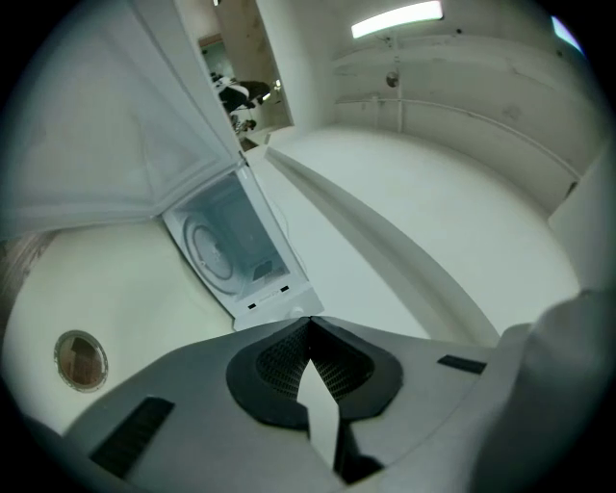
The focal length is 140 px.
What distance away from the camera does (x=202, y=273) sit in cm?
30.6

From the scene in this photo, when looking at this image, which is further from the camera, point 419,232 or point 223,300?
point 419,232

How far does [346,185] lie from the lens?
0.887 metres

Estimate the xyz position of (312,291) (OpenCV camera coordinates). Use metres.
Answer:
(0.008, 0.122, 0.357)

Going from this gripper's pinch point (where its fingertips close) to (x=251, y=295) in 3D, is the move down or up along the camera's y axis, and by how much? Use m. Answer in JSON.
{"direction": "down", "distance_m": 0.081}

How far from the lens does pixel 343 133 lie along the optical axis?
6.153 ft

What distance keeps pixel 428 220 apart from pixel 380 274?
35.9 centimetres

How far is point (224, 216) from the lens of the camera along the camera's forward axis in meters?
0.489

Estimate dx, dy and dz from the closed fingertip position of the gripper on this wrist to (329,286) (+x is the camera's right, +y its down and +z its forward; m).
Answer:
(0.090, 0.152, 0.563)

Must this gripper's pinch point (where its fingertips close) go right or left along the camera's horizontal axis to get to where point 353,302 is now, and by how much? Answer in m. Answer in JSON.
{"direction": "right", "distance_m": 0.188}

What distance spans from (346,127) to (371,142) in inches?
47.19

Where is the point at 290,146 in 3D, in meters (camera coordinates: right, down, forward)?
(-0.275, -1.406, 1.877)

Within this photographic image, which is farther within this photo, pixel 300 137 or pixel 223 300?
pixel 300 137

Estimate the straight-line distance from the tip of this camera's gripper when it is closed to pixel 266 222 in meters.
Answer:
0.249

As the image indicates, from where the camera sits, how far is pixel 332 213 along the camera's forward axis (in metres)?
0.990

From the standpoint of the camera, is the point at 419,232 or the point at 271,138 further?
the point at 271,138

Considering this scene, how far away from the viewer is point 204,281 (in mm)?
309

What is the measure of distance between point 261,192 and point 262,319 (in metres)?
0.310

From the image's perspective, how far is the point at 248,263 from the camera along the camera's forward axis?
1.742ft

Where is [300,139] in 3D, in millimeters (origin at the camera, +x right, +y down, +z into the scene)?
(-139, -1735, 2110)

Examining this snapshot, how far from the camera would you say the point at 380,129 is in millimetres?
1788

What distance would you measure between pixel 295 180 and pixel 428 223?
1271 millimetres

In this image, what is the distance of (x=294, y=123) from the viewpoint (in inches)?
92.36

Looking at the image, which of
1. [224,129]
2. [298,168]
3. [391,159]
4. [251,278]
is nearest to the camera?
[224,129]

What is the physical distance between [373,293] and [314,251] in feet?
1.262

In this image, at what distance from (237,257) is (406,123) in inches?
97.39

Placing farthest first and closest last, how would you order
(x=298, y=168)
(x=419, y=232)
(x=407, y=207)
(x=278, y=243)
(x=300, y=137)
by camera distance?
1. (x=300, y=137)
2. (x=298, y=168)
3. (x=407, y=207)
4. (x=419, y=232)
5. (x=278, y=243)
